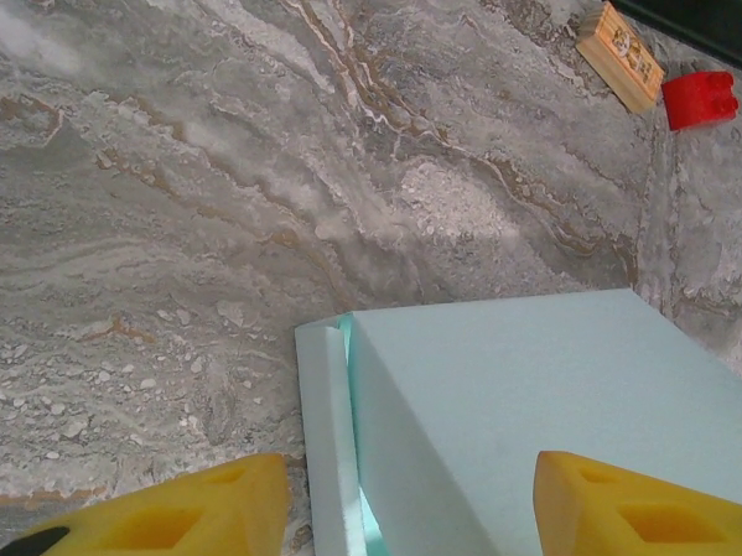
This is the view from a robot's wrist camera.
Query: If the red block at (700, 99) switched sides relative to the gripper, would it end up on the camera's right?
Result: no
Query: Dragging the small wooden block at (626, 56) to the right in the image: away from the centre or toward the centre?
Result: away from the centre
